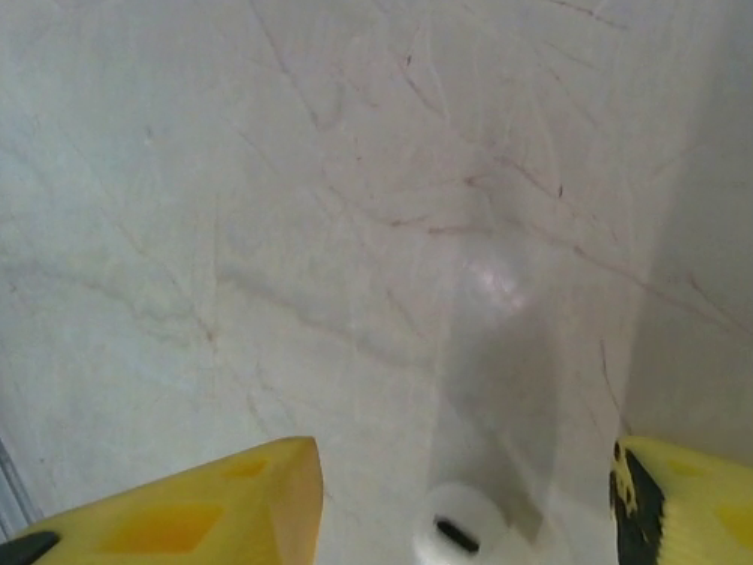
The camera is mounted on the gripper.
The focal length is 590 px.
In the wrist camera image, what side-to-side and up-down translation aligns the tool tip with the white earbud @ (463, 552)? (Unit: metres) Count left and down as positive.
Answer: 0.000, 0.031
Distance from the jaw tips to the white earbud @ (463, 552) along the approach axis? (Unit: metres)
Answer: 0.008
